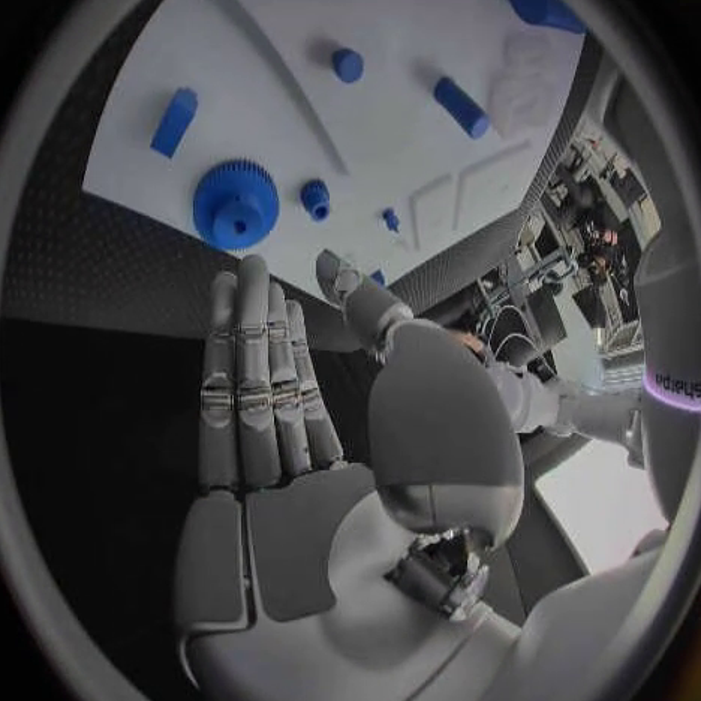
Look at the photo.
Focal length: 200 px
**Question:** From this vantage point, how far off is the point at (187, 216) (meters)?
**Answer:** 0.102 m

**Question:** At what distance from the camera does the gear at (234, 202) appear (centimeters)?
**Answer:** 9.8 cm

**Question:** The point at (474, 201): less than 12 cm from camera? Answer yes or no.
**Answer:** No

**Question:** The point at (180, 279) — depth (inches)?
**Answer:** 5.7 in

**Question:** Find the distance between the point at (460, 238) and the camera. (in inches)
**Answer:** 12.0 in

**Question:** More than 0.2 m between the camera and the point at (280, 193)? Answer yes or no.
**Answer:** No

